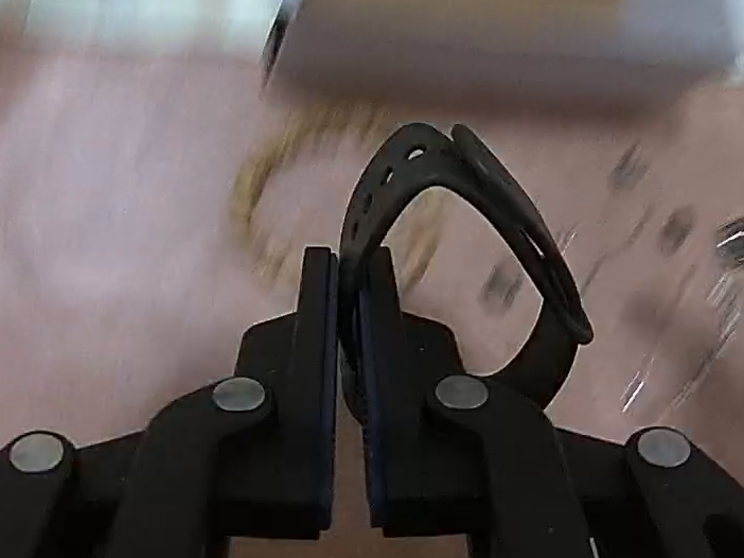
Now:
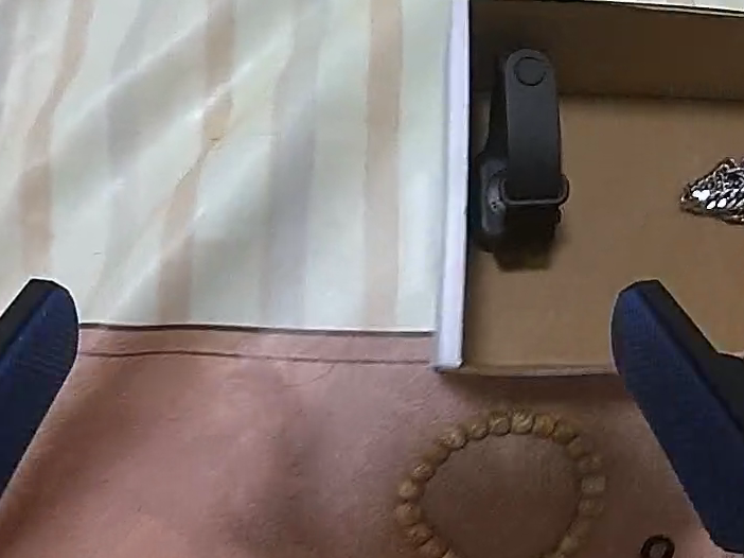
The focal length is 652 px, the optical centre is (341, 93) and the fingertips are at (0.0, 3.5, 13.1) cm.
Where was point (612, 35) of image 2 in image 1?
out of view
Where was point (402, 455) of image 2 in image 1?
[233, 159]
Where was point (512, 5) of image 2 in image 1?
out of view
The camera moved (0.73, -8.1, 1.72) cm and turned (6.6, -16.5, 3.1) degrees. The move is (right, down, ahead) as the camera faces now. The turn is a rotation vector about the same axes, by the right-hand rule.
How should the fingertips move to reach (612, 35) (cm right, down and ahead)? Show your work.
Same point in image 1: out of view, so can't triangulate
Depth by eye ≈ 22.1 cm
Right of the camera ≈ 9.8 cm
Down from the camera ≈ -2.1 cm
Offset = (right, down, depth) − fingertips = (9.8, -2.1, 22.1) − (0.0, 3.5, 13.1) = (9.8, -5.6, 9.0) cm
If I closed now, would that point be between the fingertips? no
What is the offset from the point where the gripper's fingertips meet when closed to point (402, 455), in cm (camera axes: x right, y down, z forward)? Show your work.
Same point in image 1: (233, 159)
Lens distortion: too large to triangulate
Depth by eye ≈ 21.2 cm
Right of the camera ≈ 2.3 cm
Down from the camera ≈ 13.3 cm
Offset = (right, down, depth) − fingertips = (2.3, 13.3, 21.2) − (0.0, 3.5, 13.1) = (2.3, 9.8, 8.1) cm
If I closed now, would that point be between the fingertips? no
